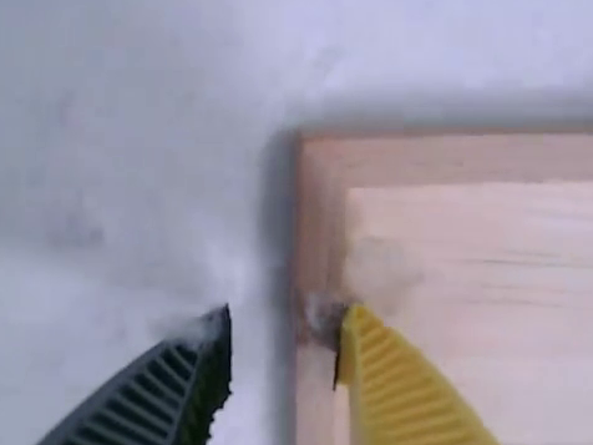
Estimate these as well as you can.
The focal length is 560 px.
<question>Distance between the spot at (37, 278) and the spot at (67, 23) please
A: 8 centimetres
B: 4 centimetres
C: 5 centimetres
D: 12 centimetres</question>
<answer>C</answer>
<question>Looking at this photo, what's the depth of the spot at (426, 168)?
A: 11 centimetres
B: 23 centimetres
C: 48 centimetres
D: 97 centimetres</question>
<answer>A</answer>
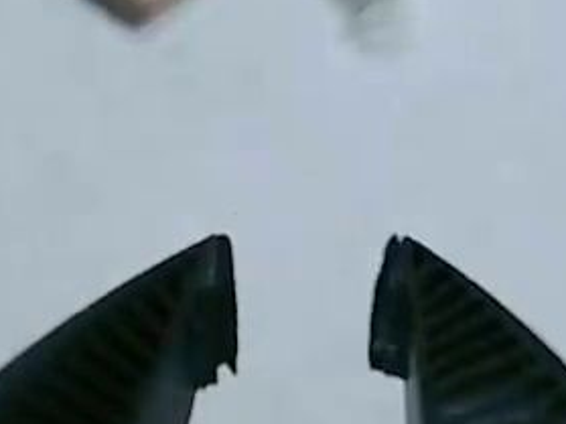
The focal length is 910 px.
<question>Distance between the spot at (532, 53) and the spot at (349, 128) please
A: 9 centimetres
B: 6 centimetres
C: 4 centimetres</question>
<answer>A</answer>
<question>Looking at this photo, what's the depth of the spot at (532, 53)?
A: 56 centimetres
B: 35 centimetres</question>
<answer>B</answer>
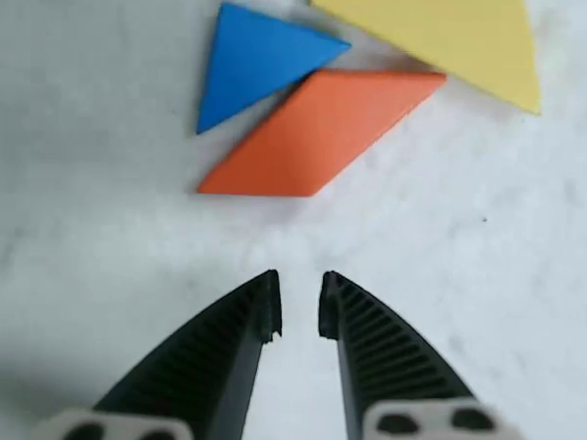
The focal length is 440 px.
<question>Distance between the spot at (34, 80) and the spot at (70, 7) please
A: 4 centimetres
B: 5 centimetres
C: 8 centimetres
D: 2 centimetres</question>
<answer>D</answer>
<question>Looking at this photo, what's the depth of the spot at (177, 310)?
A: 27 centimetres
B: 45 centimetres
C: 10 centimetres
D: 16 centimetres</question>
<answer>D</answer>
